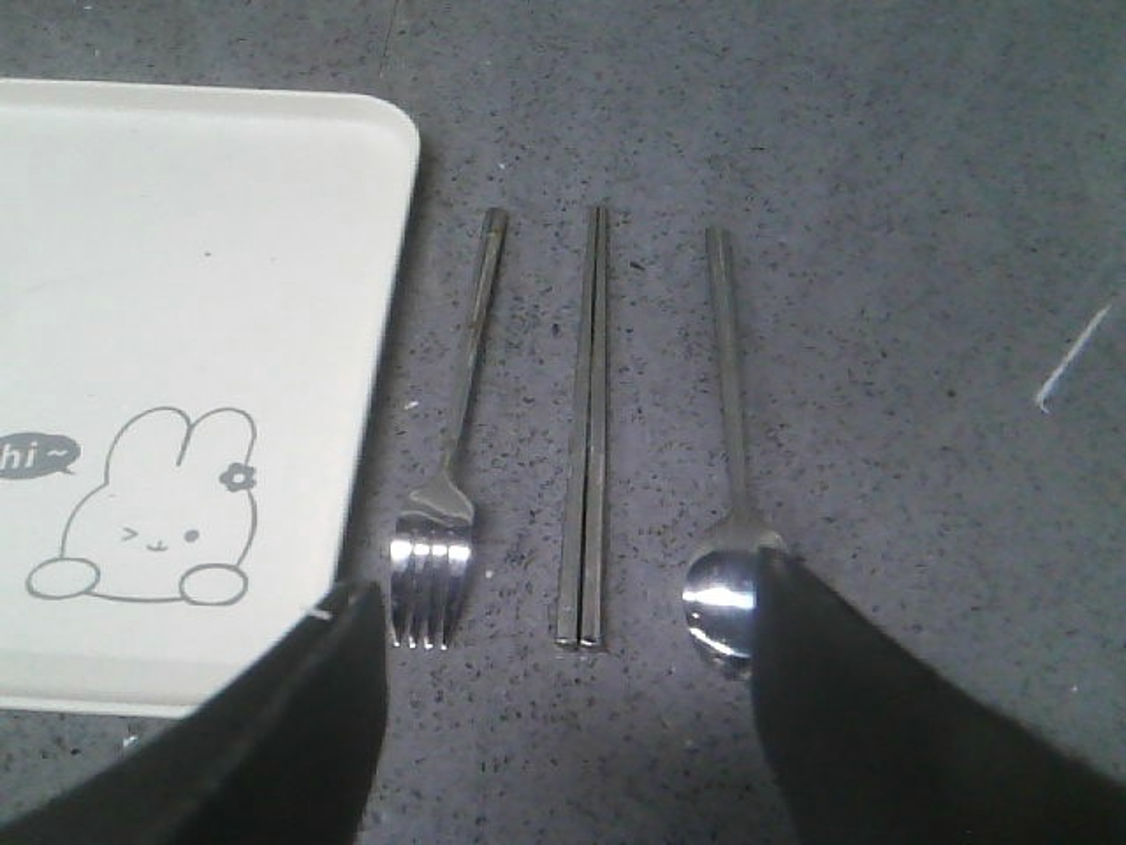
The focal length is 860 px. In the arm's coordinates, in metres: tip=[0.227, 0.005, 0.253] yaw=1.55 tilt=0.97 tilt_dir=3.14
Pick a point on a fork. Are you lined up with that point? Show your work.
Fork: pixel (431, 544)
Where the gripper would land if lowered vertically: (597, 832)
Gap right in the image ≈ -0.051 m
Gap up in the image ≈ 0.083 m
Image right, in the arm's axes = (cos(yaw), sin(yaw)) = (cos(1.55), sin(1.55)) = (0.021, 1.000)
Image up, in the arm's axes = (-sin(yaw), cos(yaw)) = (-1.000, 0.021)
Move = gap right × image right + gap up × image up = -0.051 × (0.021, 1.000) + 0.083 × (-1.000, 0.021) = (-0.084, -0.049) m
Target = tip + move = (0.227, 0.005) + (-0.084, -0.049) = (0.143, -0.044) m
Length of the move = √((-0.084)² + (-0.049)²) = 0.097 m
Lined up (within 0.02 m)? 0.097 ≥ 0.02, so no
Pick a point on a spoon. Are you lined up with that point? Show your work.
Spoon: pixel (716, 597)
Where the gripper would land if lowered vertically: (597, 832)
Gap right in the image ≈ 0.040 m
Gap up in the image ≈ 0.065 m
Image right, in the arm's axes = (cos(yaw), sin(yaw)) = (cos(1.55), sin(1.55)) = (0.021, 1.000)
Image up, in the arm's axes = (-sin(yaw), cos(yaw)) = (-1.000, 0.021)
Move = gap right × image right + gap up × image up = 0.040 × (0.021, 1.000) + 0.065 × (-1.000, 0.021) = (-0.064, 0.041) m
Target = tip + move = (0.227, 0.005) + (-0.064, 0.041) = (0.163, 0.046) m
Length of the move = √((-0.064)² + 0.041²) = 0.076 m
Lined up (within 0.02 m)? 0.076 ≥ 0.02, so no
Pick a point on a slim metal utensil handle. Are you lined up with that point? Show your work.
Slim metal utensil handle: pixel (495, 224)
Where the gripper would land if lowered vertically: (597, 832)
Gap right in the image ≈ -0.035 m
Gap up in the image ≈ 0.226 m
Image right, in the arm's axes = (cos(yaw), sin(yaw)) = (cos(1.55), sin(1.55)) = (0.021, 1.000)
Image up, in the arm's axes = (-sin(yaw), cos(yaw)) = (-1.000, 0.021)
Move = gap right × image right + gap up × image up = -0.035 × (0.021, 1.000) + 0.226 × (-1.000, 0.021) = (-0.227, -0.030) m
Target = tip + move = (0.227, 0.005) + (-0.227, -0.030) = (0.000, -0.025) m
Length of the move = √((-0.227)² + (-0.030)²) = 0.229 m
Lined up (within 0.02 m)? 0.229 ≥ 0.02, so no
